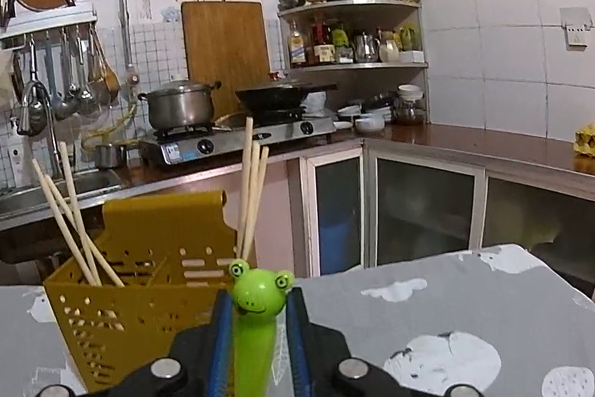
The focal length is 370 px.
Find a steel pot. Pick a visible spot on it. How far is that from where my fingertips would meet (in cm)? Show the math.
Where the fingertips would meet: pixel (260, 303), depth: about 12.9 cm
Steel pot: pixel (177, 105), depth: about 124.3 cm
Ahead = object depth - fingertip depth = 124.3 - 12.9 = 111.4 cm
Right of the fingertips: about -28.1 cm
Down from the fingertips: about -37.6 cm
Total distance = sqrt(ahead^2 + right^2 + down^2) = sqrt(111.4^2 + (-28.1)^2 + (-37.6)^2) = 120.9 cm
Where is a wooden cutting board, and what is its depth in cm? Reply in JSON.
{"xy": [224, 34], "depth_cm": 164.2}
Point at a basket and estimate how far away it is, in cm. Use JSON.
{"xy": [167, 245], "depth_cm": 29.8}
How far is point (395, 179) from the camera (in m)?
1.386
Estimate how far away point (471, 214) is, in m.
1.100
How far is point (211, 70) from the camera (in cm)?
164.8
